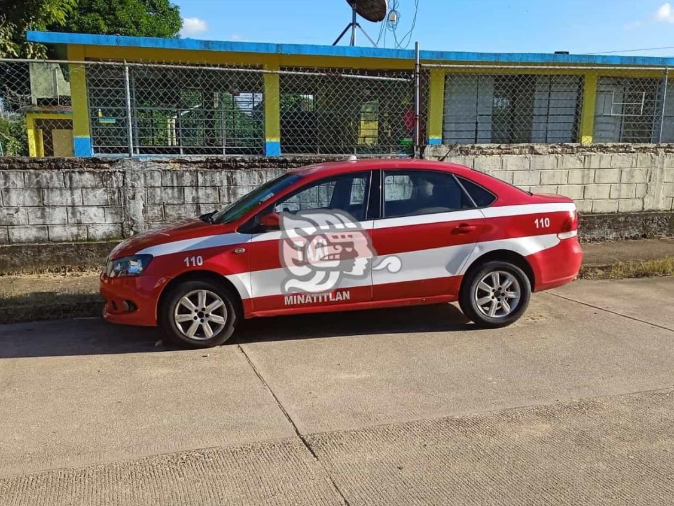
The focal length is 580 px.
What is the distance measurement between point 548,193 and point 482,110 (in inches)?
188

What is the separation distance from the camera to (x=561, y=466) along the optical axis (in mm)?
3099

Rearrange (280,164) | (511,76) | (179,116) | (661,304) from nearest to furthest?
(661,304), (280,164), (179,116), (511,76)

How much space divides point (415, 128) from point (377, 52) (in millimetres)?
4206

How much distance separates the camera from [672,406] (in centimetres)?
382

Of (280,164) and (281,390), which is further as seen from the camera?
(280,164)

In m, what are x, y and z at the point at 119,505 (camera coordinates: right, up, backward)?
(-1.05, -1.22, -2.81)

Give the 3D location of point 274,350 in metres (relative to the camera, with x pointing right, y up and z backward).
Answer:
(-0.55, -0.85, -5.05)

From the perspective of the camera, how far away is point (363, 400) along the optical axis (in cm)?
396

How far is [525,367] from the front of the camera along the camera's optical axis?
4.55 metres

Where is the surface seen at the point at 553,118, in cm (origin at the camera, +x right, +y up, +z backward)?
(526, 327, -1407)

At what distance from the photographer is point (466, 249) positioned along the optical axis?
17.7ft

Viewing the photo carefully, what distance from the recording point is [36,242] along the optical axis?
7.63 meters

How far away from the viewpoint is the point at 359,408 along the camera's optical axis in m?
3.84

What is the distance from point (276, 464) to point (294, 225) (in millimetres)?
2405

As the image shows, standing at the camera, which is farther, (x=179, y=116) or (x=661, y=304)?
(x=179, y=116)

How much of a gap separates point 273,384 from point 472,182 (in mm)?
2742

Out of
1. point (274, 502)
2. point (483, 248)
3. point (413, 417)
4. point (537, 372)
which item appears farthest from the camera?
point (483, 248)

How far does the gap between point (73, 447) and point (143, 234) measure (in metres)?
2.51

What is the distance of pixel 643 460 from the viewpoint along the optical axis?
315 centimetres

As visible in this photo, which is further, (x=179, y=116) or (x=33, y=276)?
(x=179, y=116)

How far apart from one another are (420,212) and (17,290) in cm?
480

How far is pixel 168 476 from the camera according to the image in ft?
10.0
